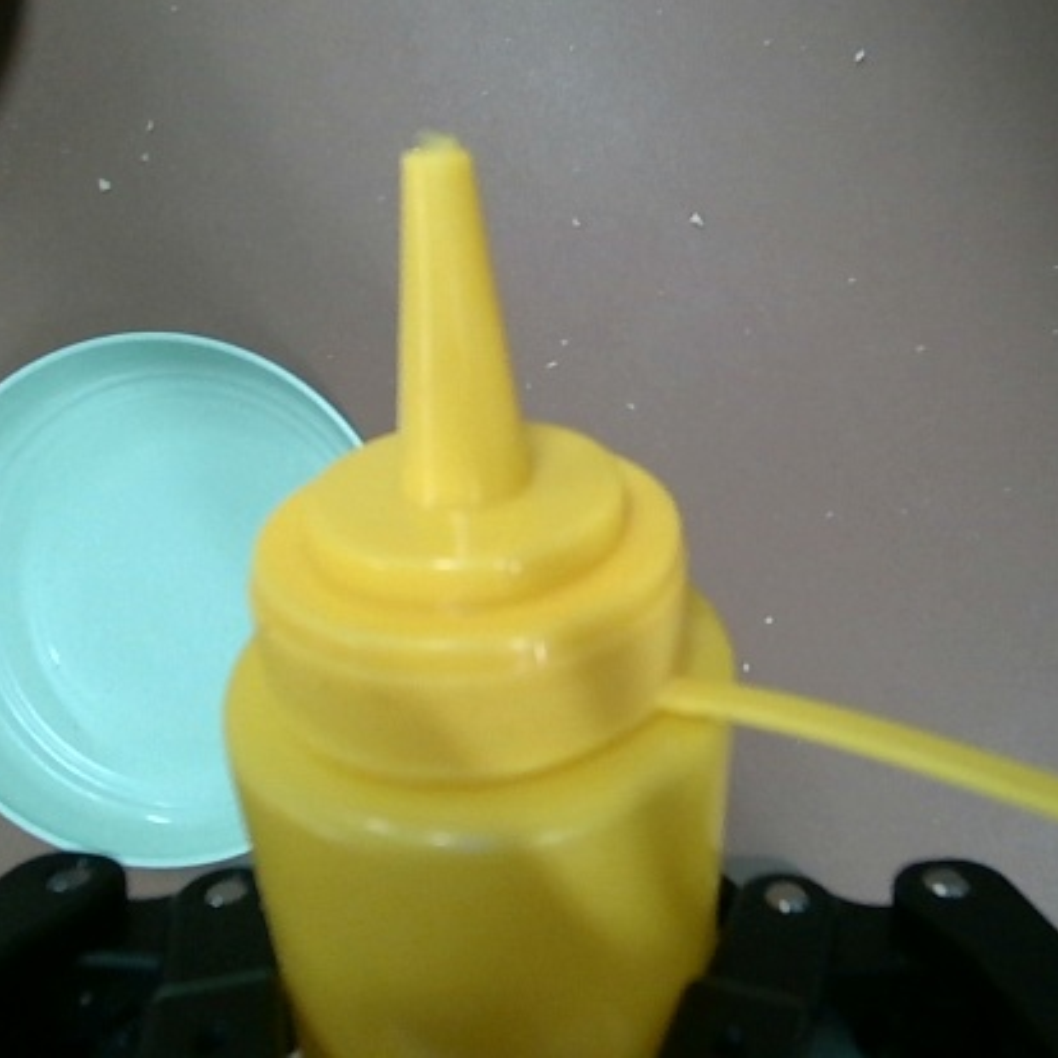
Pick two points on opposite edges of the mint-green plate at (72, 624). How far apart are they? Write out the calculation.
Actual size ≈ 19.3 cm
Edges: (35, 834), (170, 336)
Size in the image = √((170 − 35)² + (834 − 336)²) = 516 px
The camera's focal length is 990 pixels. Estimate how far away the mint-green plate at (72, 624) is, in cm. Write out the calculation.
Depth = focal length × actual size / size in the image = 990 × 19.3 / 516 = 37.0 cm
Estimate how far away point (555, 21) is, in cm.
38.1
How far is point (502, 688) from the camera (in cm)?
7.7
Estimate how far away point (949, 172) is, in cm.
37.4
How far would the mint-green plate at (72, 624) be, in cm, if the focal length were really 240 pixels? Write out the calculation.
Depth = focal length × actual size / size in the image = 240 × 19.3 / 516 = 9.0 cm
